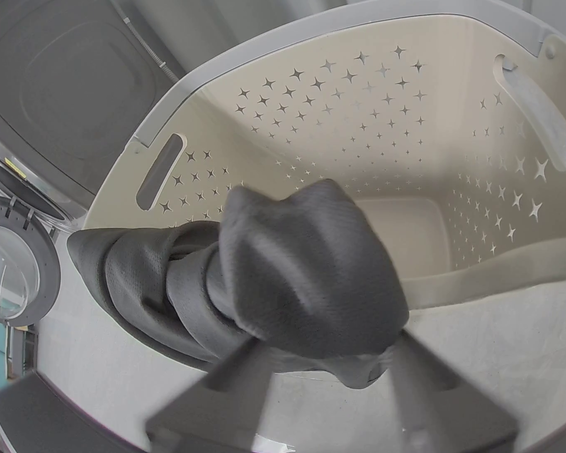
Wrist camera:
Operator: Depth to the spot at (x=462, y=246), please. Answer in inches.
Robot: The spot at (x=462, y=246) sits about 9.8 inches away.
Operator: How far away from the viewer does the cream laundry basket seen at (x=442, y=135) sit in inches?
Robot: Its depth is about 8.6 inches.
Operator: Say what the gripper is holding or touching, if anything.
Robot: The gripper is holding a piece of dark grey fabric.
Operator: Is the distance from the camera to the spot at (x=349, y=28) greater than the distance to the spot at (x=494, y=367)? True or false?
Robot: False.
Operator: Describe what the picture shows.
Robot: A two-fingered gripper holds a bunched dark grey cloth at the edge of an empty-looking cream laundry basket with star-shaped holes, with what looks like an open round appliance door at the left.
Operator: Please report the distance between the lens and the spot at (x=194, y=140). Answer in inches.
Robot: Around 11.3 inches.
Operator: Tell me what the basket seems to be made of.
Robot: Molded plastic
